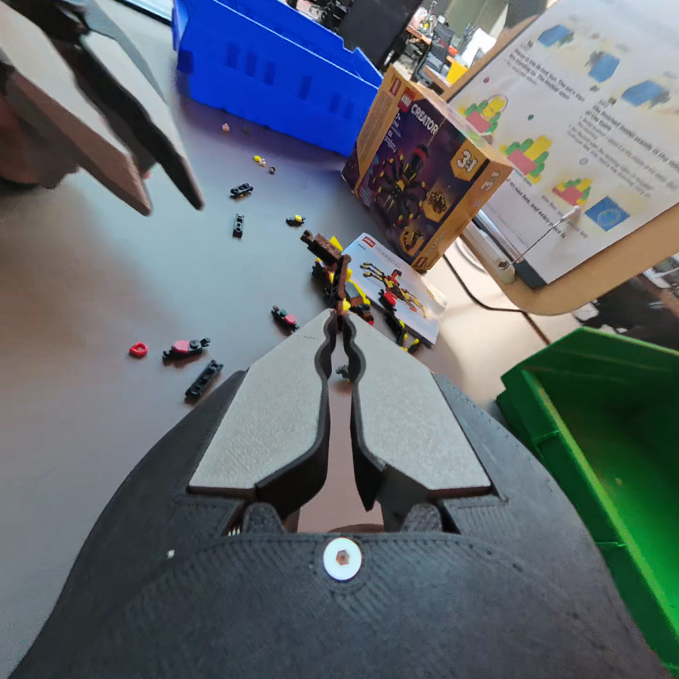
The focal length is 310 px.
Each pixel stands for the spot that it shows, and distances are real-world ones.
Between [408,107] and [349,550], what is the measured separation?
1.428 feet

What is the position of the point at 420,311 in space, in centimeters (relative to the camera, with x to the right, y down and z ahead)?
(9.1, -3.1, 34.8)

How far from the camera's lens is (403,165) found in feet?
1.23

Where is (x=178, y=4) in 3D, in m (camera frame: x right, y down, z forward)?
(-0.220, -0.459, 0.439)

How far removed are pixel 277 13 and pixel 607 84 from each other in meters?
0.48

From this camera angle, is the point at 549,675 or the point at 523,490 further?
the point at 523,490

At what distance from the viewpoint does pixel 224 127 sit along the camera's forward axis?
392mm

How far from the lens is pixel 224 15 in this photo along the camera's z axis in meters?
0.34

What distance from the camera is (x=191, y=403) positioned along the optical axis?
18.5cm

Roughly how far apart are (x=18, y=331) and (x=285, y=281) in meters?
0.17

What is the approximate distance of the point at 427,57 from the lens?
4.08 m

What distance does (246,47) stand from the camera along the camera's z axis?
369 mm

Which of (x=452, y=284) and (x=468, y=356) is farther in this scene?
(x=452, y=284)

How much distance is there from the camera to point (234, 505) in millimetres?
61

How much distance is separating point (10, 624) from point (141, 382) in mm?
103

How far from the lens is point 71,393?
162 millimetres

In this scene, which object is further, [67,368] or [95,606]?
[67,368]

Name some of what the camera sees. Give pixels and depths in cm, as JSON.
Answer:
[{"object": "toy box", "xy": [424, 171], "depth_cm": 35.3}, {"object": "blue bin", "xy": [266, 61], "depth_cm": 38.5}, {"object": "printed sheet", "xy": [599, 122], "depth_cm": 33.7}]
